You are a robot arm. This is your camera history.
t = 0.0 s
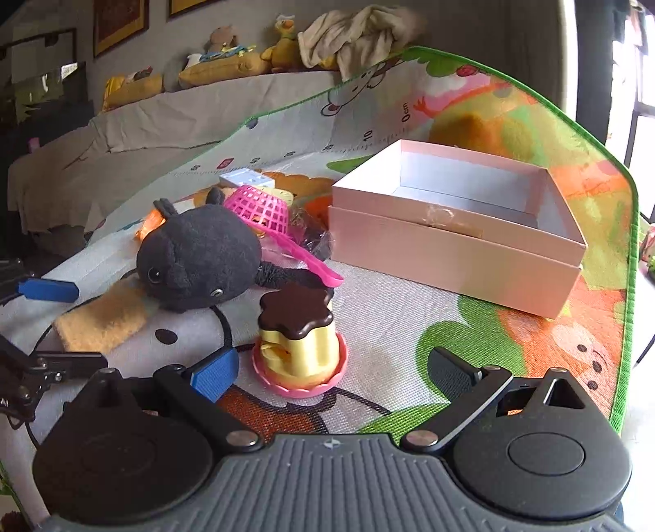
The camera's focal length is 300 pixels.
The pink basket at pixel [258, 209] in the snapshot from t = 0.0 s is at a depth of 0.248 meters.
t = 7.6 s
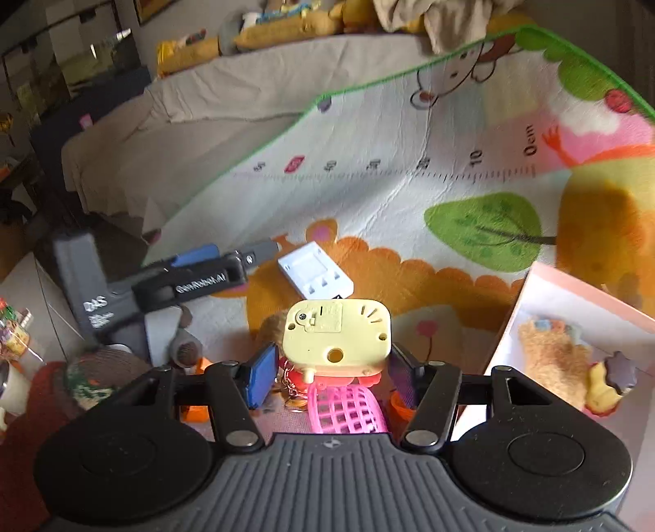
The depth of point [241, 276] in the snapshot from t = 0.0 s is 0.196 meters.
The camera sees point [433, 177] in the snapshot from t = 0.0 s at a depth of 0.364 meters.
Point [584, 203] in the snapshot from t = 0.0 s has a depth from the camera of 0.290 meters.
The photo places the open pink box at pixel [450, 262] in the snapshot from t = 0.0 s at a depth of 0.211 meters.
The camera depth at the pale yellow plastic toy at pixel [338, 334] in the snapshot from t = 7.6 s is 0.128 meters.
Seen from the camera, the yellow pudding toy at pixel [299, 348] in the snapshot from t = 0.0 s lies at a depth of 0.139 meters.
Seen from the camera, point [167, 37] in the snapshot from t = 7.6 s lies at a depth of 1.262 meters.
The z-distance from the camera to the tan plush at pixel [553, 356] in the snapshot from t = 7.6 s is 0.208 meters.
